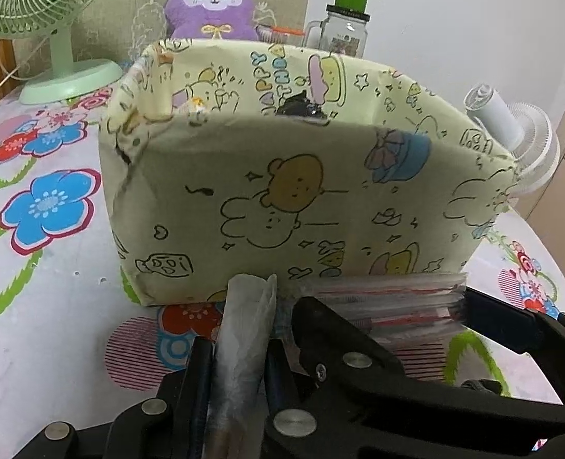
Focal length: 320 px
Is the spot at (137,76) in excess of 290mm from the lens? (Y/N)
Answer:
N
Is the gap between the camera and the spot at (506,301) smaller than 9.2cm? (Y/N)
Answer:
N
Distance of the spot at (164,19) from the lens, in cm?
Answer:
It's roughly 45.0cm from the lens.
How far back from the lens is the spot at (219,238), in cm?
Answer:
Approximately 11.2cm.
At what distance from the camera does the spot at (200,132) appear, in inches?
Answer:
It's about 3.3in away.
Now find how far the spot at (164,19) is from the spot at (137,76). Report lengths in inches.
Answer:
Approximately 18.6in.
